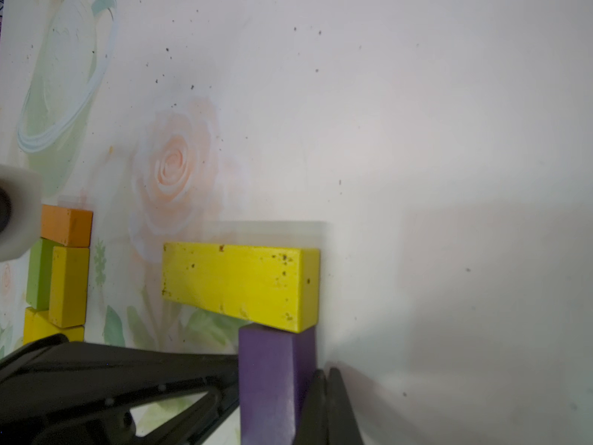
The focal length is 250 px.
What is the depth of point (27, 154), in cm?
30.7
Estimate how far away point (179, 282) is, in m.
0.13
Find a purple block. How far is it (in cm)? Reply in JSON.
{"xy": [276, 354], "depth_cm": 9.5}
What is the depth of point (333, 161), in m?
0.10
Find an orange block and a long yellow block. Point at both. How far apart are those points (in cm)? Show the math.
Orange block: pixel (64, 223), depth: about 20.4 cm
Long yellow block: pixel (39, 328), depth: about 22.0 cm
Gap across the image: about 9.3 cm
Depth gap = 22.0 - 20.4 = 1.6 cm
Distance = sqrt(gap across the image^2 + depth gap^2) = sqrt(9.3^2 + 1.6^2) = 9.4 cm
